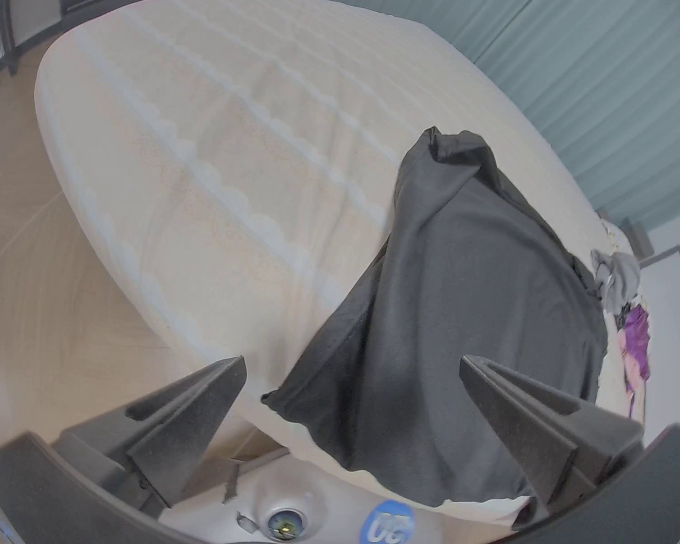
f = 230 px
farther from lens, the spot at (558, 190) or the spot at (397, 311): The spot at (558, 190)
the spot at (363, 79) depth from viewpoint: 25 centimetres
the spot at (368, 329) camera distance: 14 centimetres
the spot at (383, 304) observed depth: 14 centimetres
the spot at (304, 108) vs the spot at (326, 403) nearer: The spot at (326, 403)
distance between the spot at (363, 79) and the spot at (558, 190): 67 centimetres
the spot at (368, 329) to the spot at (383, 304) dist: 2 centimetres
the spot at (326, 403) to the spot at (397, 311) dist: 7 centimetres
